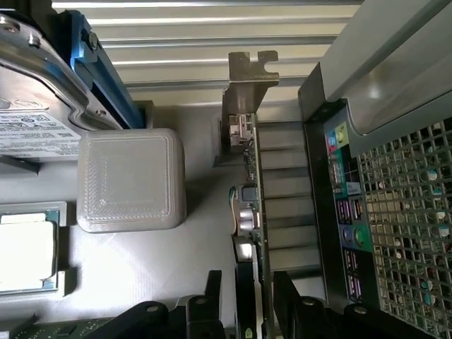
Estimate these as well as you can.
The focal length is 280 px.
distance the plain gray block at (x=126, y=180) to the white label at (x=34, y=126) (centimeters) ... 9.1
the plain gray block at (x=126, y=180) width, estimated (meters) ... 0.028
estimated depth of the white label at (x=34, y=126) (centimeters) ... 13.2
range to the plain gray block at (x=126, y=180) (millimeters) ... 74
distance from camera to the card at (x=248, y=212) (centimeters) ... 14.4
